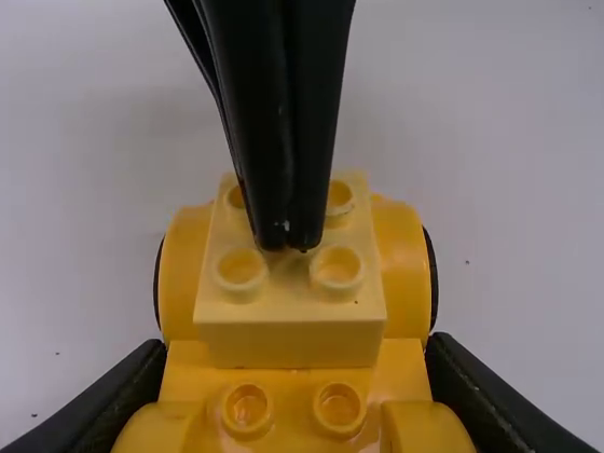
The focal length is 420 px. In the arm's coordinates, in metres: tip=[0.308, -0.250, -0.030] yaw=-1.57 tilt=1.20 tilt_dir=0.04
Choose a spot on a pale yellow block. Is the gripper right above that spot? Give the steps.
Pale yellow block: pixel (290, 324)
Where the gripper would land: (296, 361)
Gap right in the picture ≈ 0.001 m
Gap up in the picture ≈ -0.004 m
Picture right, in the arm's axes = (cos(yaw), sin(yaw)) = (cos(-1.57), sin(-1.57)) = (0.001, -1.000)
Picture up, in the arm's axes = (-sin(yaw), cos(yaw)) = (1.000, 0.001)
Move = gap right · picture right + gap up · picture up = 0.001 · (0.001, -1.000) + (-0.004) · (1.000, 0.001) = (-0.004, -0.001) m
Goal = tip + move = (0.308, -0.250) + (-0.004, -0.001) = (0.304, -0.251) m
Length of the move = √((-0.004)² + (-0.001)²) = 0.004 m
Lined up (within 0.02 m)? 0.004 < 0.02, so yes
